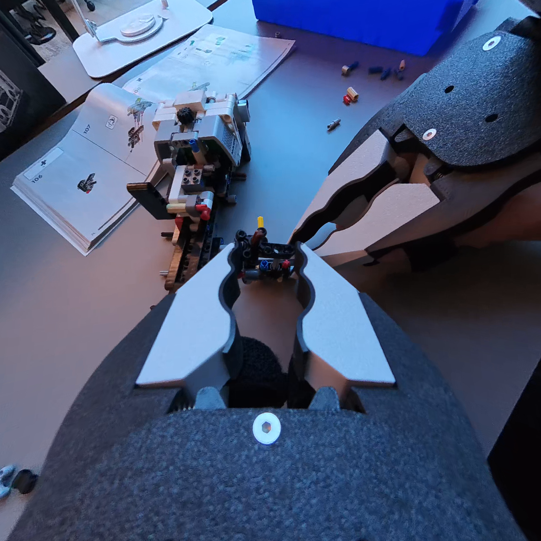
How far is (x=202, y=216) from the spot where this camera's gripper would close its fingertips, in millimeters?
69

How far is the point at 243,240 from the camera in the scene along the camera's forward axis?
135mm

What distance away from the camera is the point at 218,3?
1.307 feet

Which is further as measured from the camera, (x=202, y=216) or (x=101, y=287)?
(x=101, y=287)

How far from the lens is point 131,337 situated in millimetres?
75

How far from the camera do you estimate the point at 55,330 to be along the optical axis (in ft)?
0.670

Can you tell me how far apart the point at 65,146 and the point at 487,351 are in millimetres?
490

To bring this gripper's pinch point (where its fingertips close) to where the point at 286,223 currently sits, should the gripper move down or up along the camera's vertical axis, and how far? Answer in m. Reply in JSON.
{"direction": "up", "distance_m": 0.030}

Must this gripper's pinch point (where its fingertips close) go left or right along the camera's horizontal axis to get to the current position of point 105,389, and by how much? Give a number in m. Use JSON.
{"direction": "left", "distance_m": 0.044}

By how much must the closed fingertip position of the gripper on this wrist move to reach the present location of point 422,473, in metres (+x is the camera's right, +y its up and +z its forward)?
(0.029, -0.053, -0.109)

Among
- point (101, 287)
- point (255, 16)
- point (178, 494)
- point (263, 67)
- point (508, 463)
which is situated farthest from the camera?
point (255, 16)

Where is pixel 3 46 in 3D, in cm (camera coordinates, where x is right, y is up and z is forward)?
(-32.3, 27.0, 27.5)

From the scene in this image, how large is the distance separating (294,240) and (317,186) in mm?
79

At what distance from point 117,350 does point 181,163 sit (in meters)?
0.179

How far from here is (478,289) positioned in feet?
0.557

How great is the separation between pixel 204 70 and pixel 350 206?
31.9 centimetres

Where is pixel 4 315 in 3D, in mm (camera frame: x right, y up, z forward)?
(-254, -43, 217)

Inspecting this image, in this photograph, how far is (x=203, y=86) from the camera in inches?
11.98

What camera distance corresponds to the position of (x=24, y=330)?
0.684 feet

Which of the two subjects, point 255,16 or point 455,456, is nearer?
point 455,456

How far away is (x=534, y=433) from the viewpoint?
0.137 metres

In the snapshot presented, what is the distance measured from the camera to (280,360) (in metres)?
0.170

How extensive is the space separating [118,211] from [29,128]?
240mm

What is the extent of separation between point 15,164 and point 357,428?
0.474 meters

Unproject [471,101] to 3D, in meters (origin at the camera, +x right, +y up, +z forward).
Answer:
(0.092, 0.077, 0.104)

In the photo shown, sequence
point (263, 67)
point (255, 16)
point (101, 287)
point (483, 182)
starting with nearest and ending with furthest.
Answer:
1. point (483, 182)
2. point (101, 287)
3. point (263, 67)
4. point (255, 16)

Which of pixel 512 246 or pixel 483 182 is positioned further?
pixel 512 246
